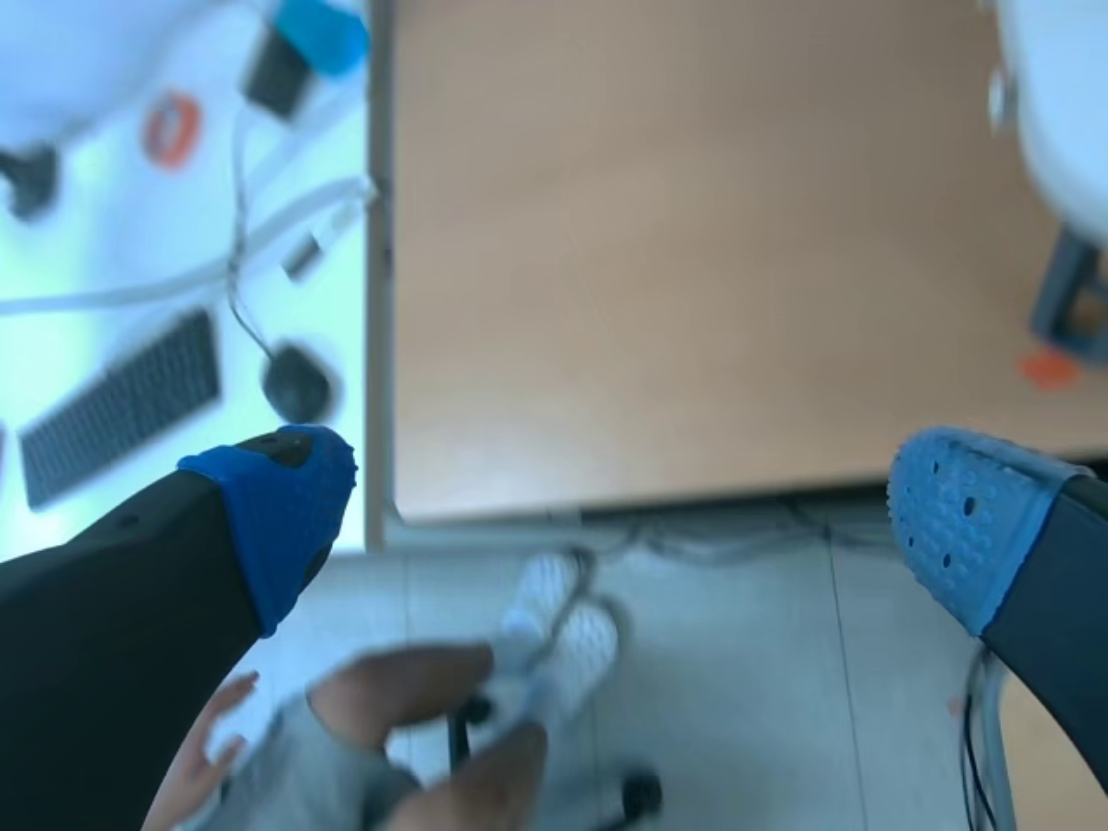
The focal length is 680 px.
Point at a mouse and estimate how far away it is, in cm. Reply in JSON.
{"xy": [295, 381], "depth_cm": 62.5}
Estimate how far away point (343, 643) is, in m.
1.540
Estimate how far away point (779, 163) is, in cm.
46.2
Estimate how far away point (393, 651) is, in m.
0.895
